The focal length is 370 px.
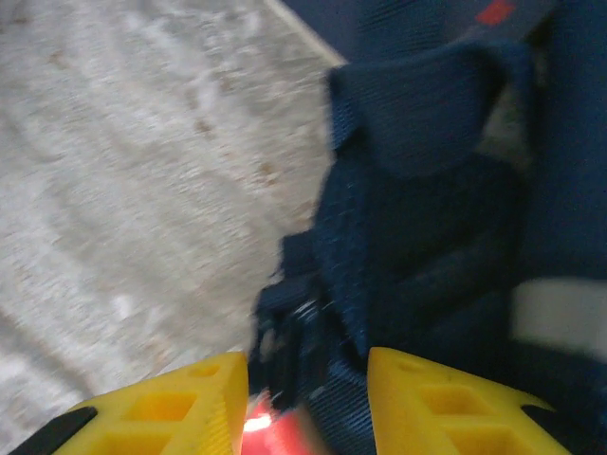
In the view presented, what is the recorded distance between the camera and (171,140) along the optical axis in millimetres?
155

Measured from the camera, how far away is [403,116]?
0.089m

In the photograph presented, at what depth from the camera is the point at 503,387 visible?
69mm

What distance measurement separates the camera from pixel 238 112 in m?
0.145

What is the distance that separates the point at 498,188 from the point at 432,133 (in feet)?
0.068

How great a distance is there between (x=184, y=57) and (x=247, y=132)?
0.048m

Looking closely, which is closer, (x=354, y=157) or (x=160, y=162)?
(x=354, y=157)

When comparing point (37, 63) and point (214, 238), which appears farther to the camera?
point (37, 63)

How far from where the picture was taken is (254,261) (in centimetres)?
13.7

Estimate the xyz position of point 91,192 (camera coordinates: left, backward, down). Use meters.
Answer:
(0.098, -0.168, -0.016)

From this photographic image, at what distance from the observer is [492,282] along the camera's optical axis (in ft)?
0.290

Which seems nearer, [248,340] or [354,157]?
[354,157]

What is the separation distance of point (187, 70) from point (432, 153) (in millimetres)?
115

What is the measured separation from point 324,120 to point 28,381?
178mm

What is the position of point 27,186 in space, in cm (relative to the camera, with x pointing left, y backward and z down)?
(13.8, -18.3, -2.0)

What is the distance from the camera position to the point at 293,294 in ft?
0.360

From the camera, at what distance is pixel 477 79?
0.087 meters

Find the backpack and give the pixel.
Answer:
[568, 142]
